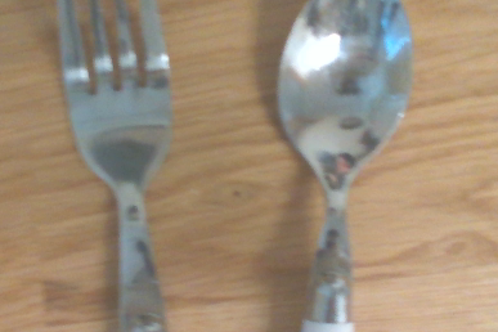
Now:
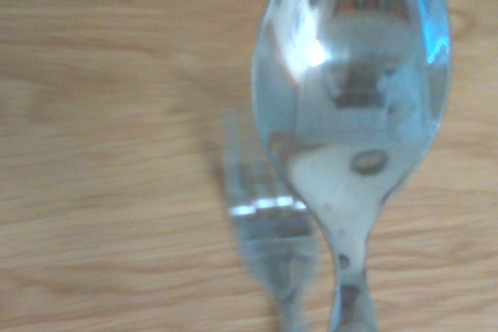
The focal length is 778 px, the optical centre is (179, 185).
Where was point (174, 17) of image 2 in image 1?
out of view
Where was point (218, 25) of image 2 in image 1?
out of view
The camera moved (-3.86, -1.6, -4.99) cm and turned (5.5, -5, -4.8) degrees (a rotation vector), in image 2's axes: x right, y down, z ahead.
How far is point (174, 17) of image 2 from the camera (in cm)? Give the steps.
Same point in image 1: out of view, so can't triangulate
Depth by eye ≈ 27.3 cm
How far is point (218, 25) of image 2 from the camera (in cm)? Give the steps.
Same point in image 1: out of view, so can't triangulate
Depth by eye ≈ 27.2 cm
